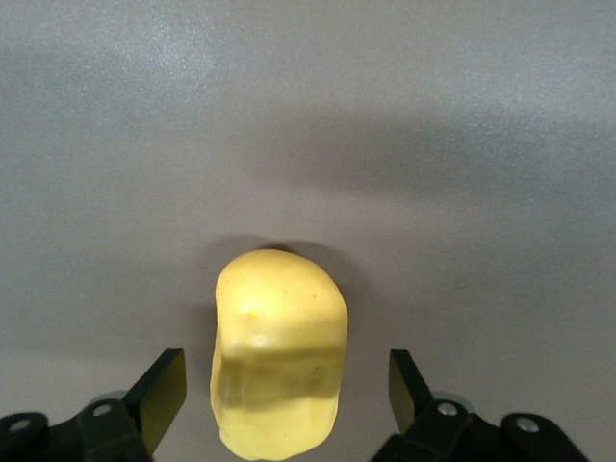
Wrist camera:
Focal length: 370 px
The hand-frame displacement from the fingertips to the potato near (278, 351) is 1 mm left, 22 mm up and 27 mm back.
